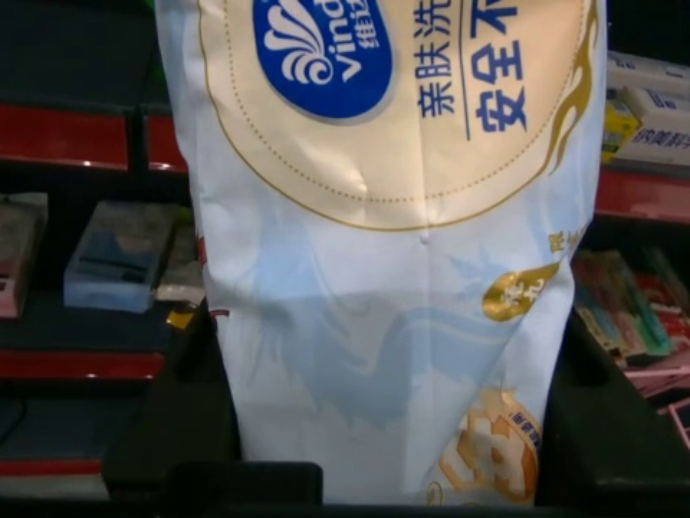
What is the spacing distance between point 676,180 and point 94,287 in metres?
0.689

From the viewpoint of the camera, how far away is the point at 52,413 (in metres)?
0.914

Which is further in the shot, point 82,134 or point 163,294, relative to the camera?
point 163,294

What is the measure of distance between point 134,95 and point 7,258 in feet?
1.436

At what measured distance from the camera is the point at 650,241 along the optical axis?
94.9 cm

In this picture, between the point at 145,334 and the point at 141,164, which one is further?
the point at 145,334

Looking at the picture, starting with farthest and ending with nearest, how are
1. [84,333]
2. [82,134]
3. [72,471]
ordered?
[72,471]
[84,333]
[82,134]

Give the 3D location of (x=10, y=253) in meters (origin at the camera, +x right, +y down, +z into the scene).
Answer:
(-0.463, -0.007, 0.644)

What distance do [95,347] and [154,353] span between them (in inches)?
3.07

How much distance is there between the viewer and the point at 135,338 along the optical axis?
2.160 ft

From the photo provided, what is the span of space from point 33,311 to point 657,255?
1.072 m

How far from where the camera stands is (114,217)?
0.710 metres

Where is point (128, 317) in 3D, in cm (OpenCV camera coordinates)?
(-30.9, 8.4, 66.9)

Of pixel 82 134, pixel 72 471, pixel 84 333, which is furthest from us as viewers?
pixel 72 471

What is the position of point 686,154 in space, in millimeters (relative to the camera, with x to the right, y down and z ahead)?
(308, -94, 437)

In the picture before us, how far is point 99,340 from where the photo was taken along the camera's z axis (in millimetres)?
648

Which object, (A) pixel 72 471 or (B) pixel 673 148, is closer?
(B) pixel 673 148

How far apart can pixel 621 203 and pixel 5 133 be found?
20.02 inches

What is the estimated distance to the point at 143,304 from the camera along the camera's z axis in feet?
2.170

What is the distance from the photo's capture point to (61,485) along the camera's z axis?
914mm

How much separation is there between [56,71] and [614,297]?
860mm

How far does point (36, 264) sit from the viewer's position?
67.8cm

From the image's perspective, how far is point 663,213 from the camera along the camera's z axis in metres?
0.453
